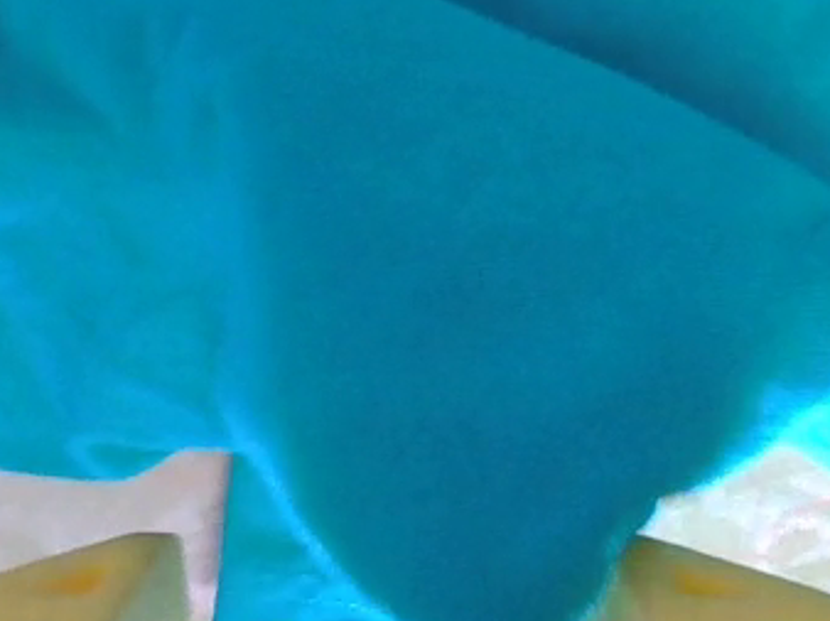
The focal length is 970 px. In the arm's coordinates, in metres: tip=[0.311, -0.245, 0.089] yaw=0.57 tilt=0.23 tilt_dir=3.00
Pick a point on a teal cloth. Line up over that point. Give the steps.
Teal cloth: pixel (396, 173)
Where the gripper would land: (459, 259)
Error right in the picture ≈ -0.005 m
Error up in the picture ≈ 0.023 m
Picture right, in the arm's axes = (cos(yaw), sin(yaw)) = (cos(0.57), sin(0.57)) = (0.842, 0.540)
Picture up, in the arm's axes = (-sin(yaw), cos(yaw)) = (-0.540, 0.842)
Move = error right * picture right + error up * picture up = -0.005 * (0.842, 0.540) + 0.023 * (-0.540, 0.842) = (-0.017, 0.017) m
Target = tip + move = (0.311, -0.245) + (-0.017, 0.017) = (0.294, -0.228) m
Distance to move = sqrt((-0.017)^2 + 0.017^2) = 0.024 m
Lined up before moving (within 0.02 m)? 0.024 >= 0.02, so no
